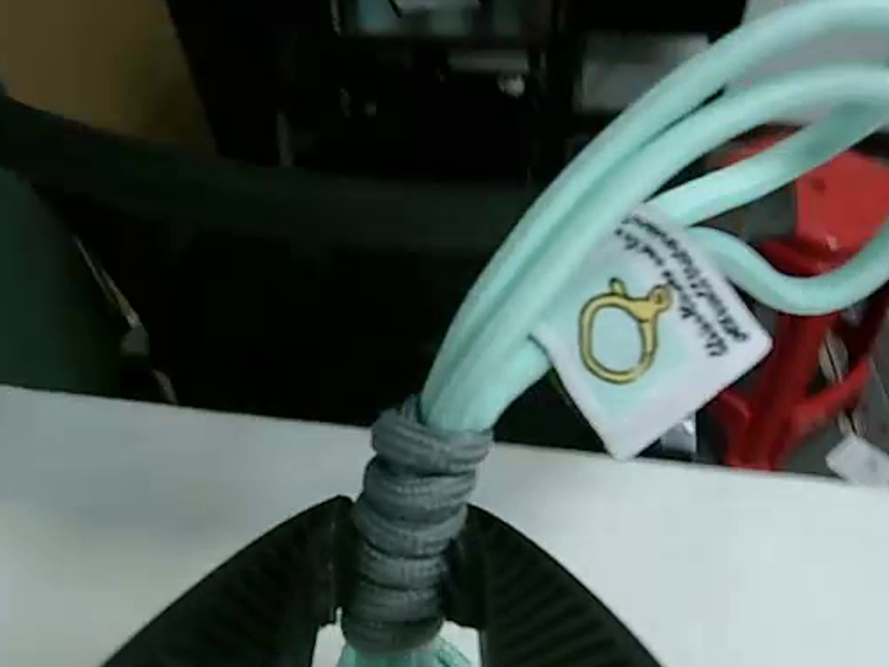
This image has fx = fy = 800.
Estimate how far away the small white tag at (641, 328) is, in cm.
12.6
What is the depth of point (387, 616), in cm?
13.0
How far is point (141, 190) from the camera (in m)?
0.414
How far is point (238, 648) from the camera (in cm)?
9.4
